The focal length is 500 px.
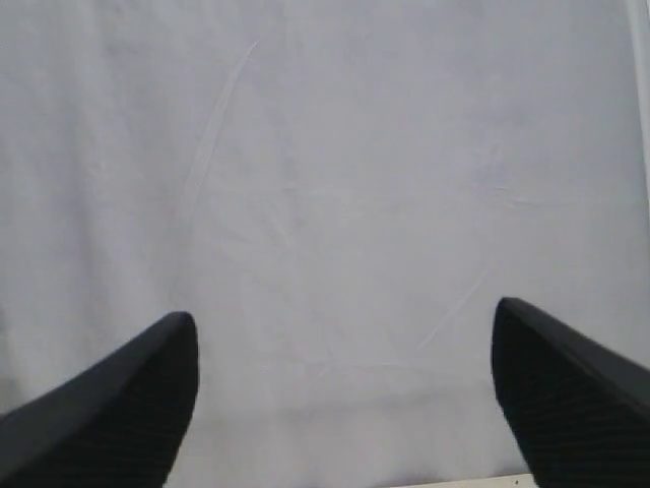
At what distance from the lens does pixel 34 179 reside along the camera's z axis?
64.2cm

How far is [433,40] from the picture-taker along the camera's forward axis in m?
0.594

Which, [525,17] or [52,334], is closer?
[525,17]

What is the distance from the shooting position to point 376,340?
657 millimetres

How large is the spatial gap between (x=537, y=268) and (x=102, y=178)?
1.843ft

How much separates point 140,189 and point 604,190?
573 millimetres

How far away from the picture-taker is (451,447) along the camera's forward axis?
0.671m

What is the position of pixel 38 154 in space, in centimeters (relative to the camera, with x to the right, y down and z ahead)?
(-36.0, -8.8, 63.7)

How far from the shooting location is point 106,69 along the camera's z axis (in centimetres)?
61.8

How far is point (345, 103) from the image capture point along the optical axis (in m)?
0.611

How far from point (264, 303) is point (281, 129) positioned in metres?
0.226

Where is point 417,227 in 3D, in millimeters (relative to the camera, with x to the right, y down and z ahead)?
(119, 4, 631)

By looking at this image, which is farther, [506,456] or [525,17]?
[506,456]

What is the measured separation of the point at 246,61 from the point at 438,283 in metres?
0.364

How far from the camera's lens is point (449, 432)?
26.32 inches

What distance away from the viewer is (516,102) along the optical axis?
0.599 meters

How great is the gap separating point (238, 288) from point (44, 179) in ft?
0.925

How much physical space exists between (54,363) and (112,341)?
0.274 feet

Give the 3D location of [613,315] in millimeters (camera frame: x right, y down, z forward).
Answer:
(361, 114, 629)

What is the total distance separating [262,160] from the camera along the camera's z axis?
63.0 cm
